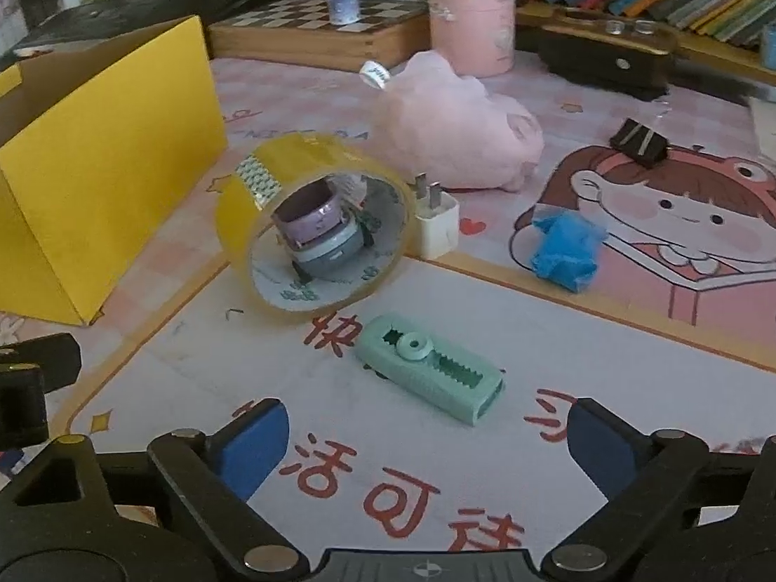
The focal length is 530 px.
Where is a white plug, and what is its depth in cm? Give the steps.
Position in the image: (437, 226)
Edges: (436, 182), (436, 258)
Size in the image = 258 − 182 = 76 px
True size ≈ 4.2 cm
Distance from the camera = focal length × true size / size in the image = 530 × 4.2 / 76 = 29.3 cm
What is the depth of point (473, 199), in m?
0.329
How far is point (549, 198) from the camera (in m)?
0.327
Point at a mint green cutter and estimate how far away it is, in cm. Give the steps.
Position in the image: (430, 370)
Edges: (412, 394), (444, 339)
Size in the image = √((444 − 412)² + (394 − 339)²) = 64 px
True size ≈ 2.7 cm
Distance from the camera = focal length × true size / size in the image = 530 × 2.7 / 64 = 22.4 cm
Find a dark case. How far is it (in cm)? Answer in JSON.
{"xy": [605, 47], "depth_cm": 43.4}
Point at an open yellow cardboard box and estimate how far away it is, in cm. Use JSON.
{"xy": [51, 180], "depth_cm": 22.2}
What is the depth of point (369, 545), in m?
0.173
